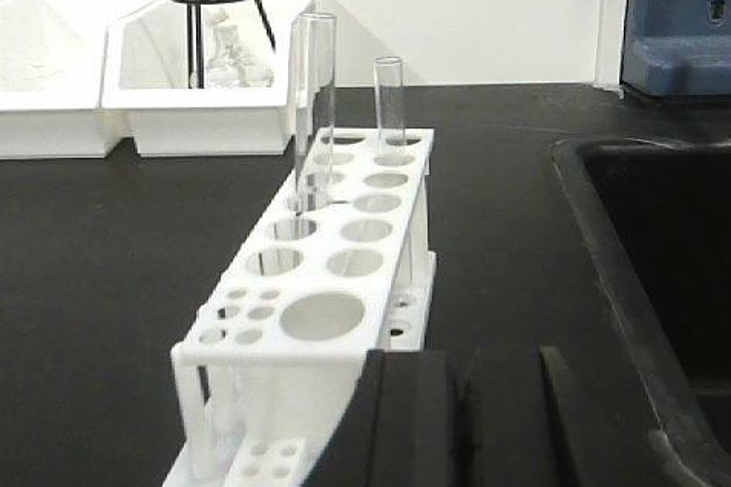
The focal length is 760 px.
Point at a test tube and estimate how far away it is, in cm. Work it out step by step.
Pixel: (313, 28)
Opposite edges: (311, 13), (311, 209)
Size in the image = 209 − 13 = 196 px
True size ≈ 9.0 cm
Depth = focal length × true size ÷ size in the image = 760 × 9.0 ÷ 196 = 34.9 cm
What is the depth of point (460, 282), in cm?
48.1
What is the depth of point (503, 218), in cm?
56.3
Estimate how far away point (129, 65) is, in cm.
66.9
